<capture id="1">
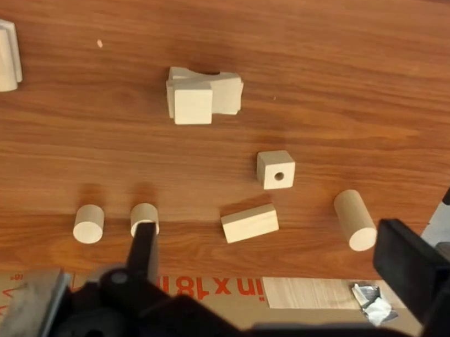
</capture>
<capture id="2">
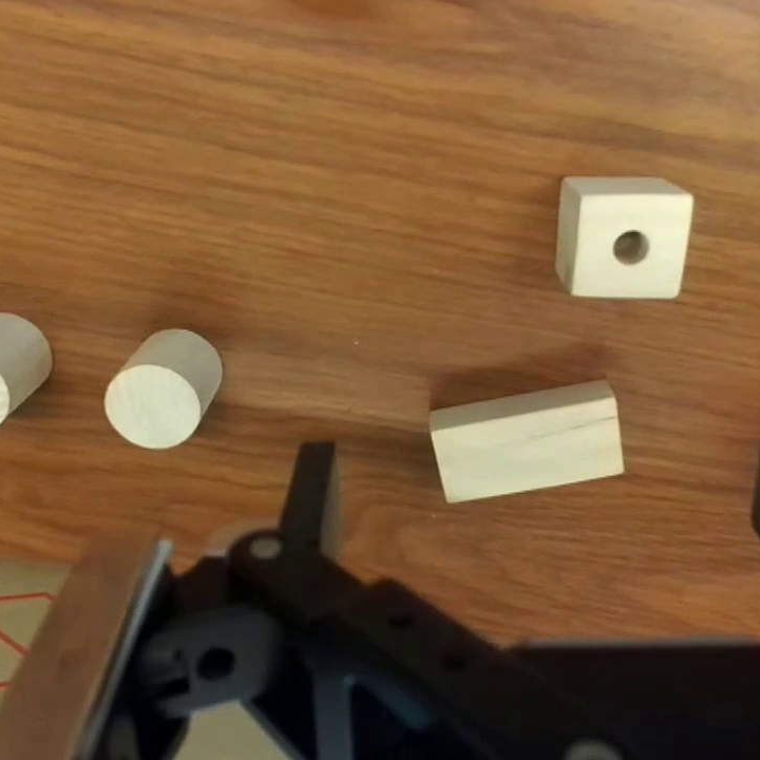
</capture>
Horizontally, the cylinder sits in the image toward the left.
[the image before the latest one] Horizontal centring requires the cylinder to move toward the left.
